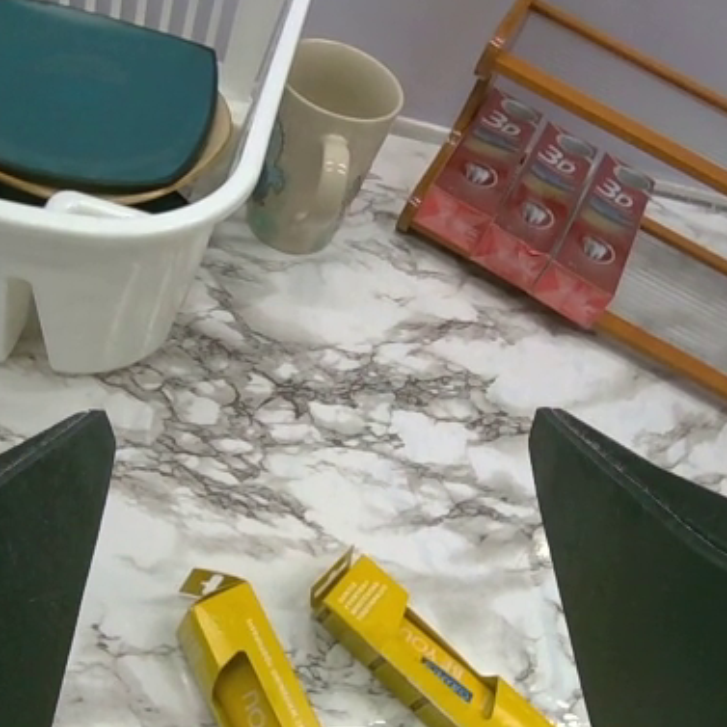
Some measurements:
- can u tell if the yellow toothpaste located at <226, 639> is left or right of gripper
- left
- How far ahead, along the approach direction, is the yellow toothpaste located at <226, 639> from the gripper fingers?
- around 1.5 in
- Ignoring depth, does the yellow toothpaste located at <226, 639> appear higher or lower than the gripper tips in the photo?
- lower
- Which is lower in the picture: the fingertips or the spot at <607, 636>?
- the spot at <607, 636>
